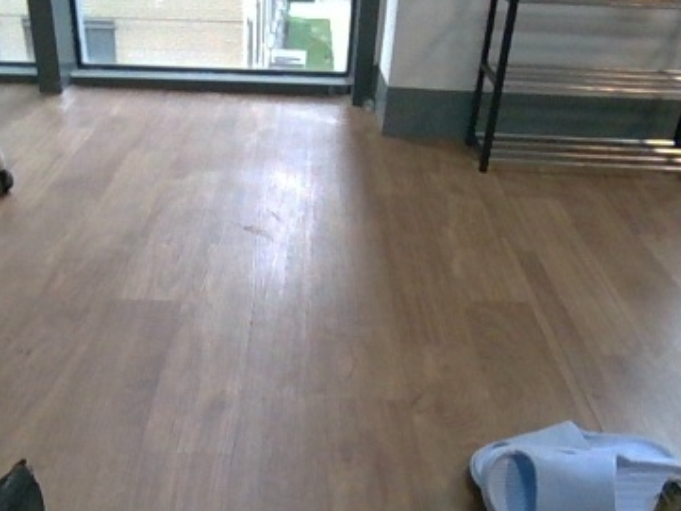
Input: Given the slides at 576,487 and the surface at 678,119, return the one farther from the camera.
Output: The surface at 678,119.
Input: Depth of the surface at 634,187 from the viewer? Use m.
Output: 1.62 m.
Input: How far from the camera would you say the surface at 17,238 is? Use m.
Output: 1.26 m.
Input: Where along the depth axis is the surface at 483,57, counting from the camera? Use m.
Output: 1.76 m.
